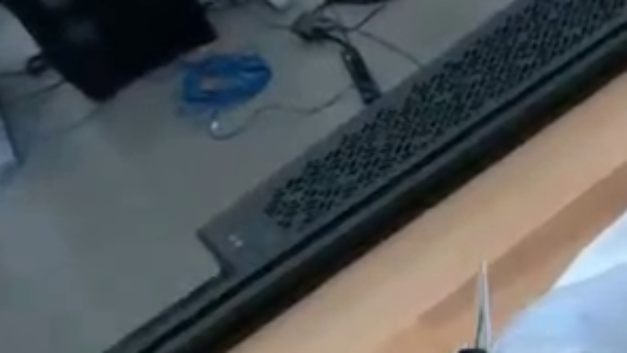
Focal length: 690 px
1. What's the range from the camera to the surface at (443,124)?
It's roughly 75cm from the lens.
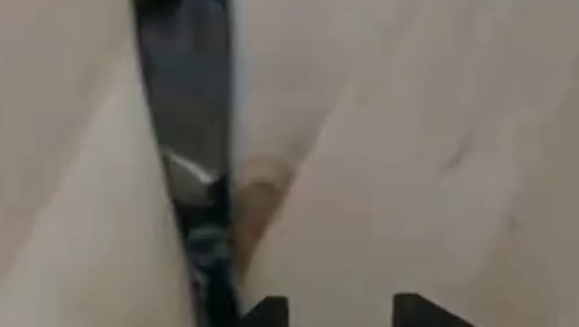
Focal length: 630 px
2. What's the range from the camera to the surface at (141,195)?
It's roughly 13cm from the lens.
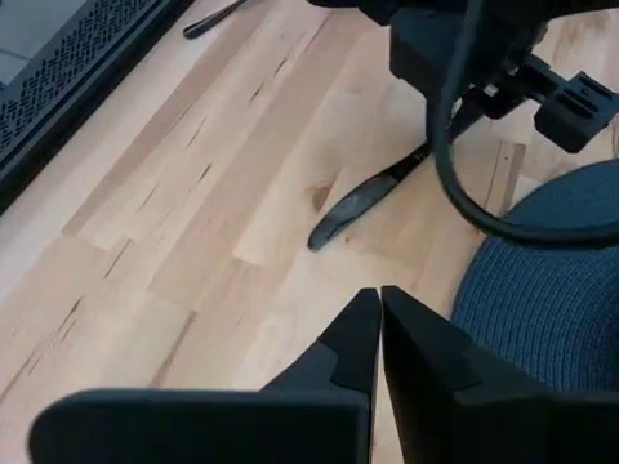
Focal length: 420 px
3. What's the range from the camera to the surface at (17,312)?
It's roughly 30cm from the lens.
